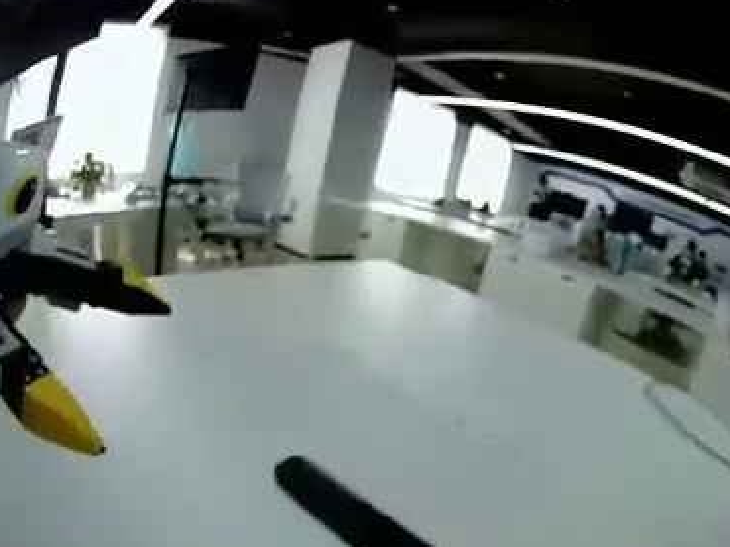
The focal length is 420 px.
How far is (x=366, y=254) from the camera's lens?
3861 mm

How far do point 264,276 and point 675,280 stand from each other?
4431mm

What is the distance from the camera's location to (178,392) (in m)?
0.427

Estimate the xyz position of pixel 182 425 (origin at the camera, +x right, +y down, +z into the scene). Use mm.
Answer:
(-188, 143, 371)

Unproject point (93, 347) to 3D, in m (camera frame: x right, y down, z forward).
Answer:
(-0.385, 0.079, 0.492)

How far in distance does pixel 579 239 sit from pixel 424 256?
154.1 centimetres

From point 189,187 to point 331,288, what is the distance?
1.734 m

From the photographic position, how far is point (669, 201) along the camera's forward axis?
4.048 meters

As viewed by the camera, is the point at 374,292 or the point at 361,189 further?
the point at 361,189

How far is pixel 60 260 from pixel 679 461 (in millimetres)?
741

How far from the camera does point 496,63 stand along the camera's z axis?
3771mm

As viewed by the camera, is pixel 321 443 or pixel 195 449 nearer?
pixel 195 449

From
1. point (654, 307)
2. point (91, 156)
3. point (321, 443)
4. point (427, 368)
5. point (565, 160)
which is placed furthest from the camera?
point (565, 160)

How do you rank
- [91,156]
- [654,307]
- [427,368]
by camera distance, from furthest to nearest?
[91,156], [654,307], [427,368]

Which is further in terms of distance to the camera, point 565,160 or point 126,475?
point 565,160

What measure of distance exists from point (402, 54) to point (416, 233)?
209.9 centimetres

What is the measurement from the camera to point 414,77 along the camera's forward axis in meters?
4.507

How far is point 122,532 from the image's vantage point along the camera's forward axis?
228 mm

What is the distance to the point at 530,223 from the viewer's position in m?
2.781

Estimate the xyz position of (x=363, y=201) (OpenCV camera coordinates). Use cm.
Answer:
(-2.7, -71.6, 409.6)

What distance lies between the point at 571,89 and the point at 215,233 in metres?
3.645

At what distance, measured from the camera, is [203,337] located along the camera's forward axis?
1.889 ft

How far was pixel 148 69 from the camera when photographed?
11.215ft
